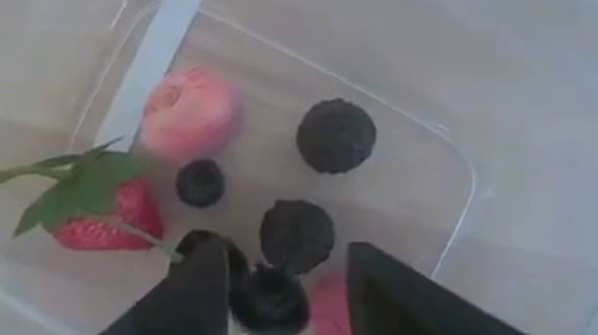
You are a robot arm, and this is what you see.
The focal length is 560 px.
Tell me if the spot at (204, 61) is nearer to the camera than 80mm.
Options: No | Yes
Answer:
No
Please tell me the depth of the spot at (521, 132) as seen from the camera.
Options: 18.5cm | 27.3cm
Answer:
18.5cm
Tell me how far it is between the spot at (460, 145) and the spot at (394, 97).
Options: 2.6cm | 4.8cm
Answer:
2.6cm
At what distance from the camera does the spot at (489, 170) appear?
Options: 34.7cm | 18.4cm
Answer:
18.4cm
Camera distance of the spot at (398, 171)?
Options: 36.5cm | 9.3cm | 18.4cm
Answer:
18.4cm
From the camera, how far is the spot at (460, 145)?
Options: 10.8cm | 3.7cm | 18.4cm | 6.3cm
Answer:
18.4cm
